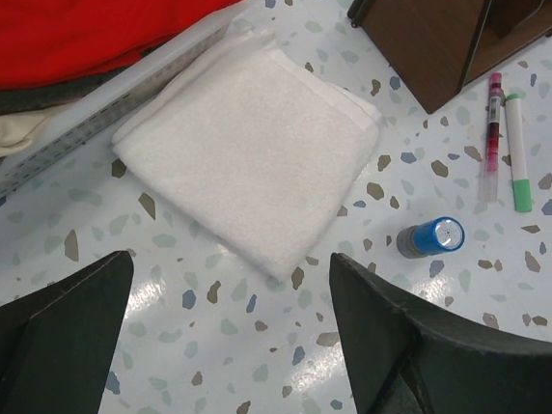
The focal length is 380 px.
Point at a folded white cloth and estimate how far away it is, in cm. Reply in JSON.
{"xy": [244, 166], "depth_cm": 32.2}
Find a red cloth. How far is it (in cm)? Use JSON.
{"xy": [61, 12], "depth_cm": 26.3}
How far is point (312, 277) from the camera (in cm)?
33.3
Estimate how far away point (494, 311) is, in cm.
33.5
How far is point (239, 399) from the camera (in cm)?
30.5
